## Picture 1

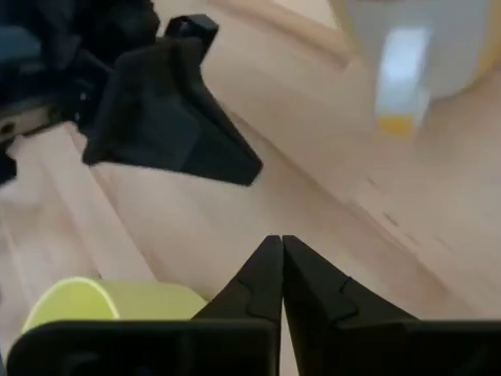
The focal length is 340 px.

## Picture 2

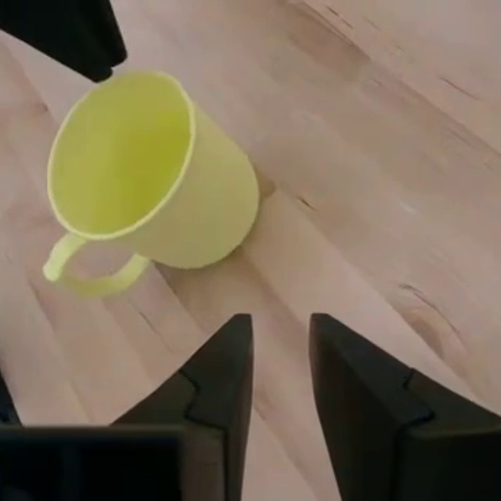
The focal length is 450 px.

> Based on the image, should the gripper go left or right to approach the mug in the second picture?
left
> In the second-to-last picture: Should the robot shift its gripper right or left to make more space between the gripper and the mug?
left
